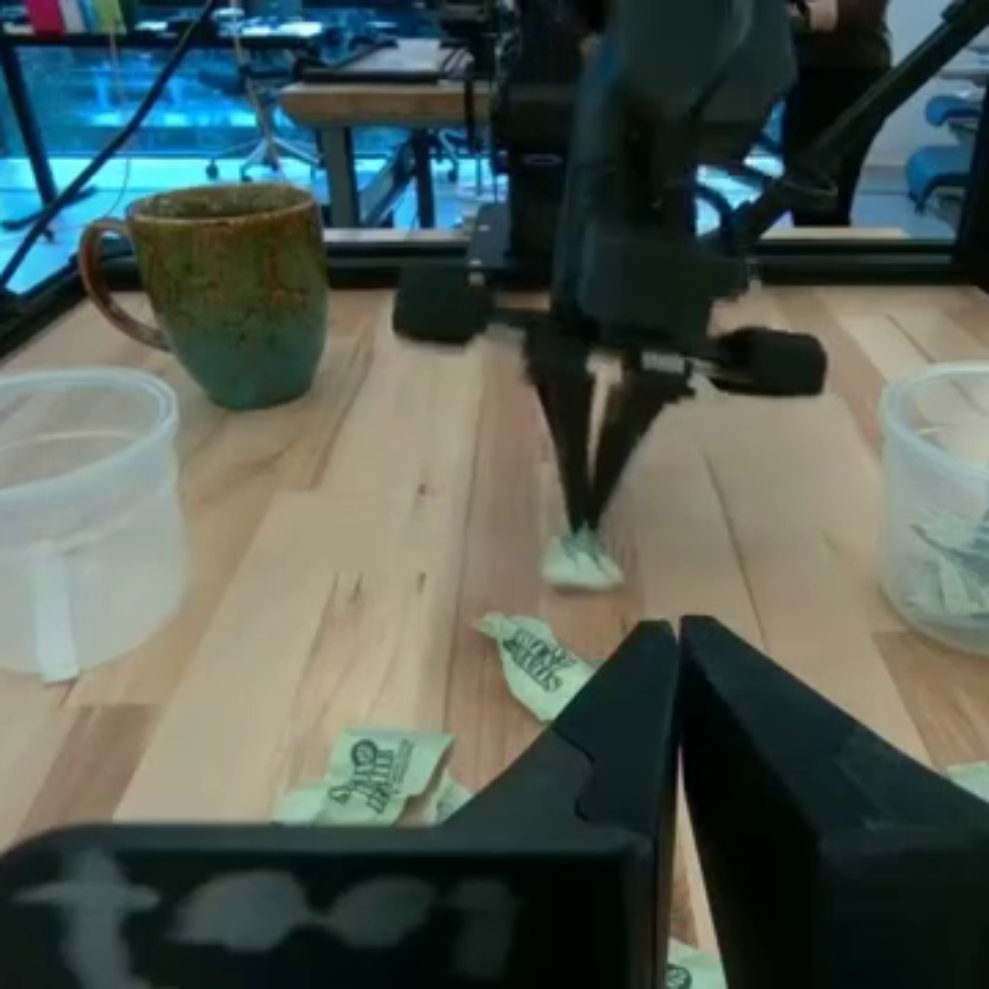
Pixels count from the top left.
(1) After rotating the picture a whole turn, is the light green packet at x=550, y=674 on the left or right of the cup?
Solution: right
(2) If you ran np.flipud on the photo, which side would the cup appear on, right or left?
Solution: left
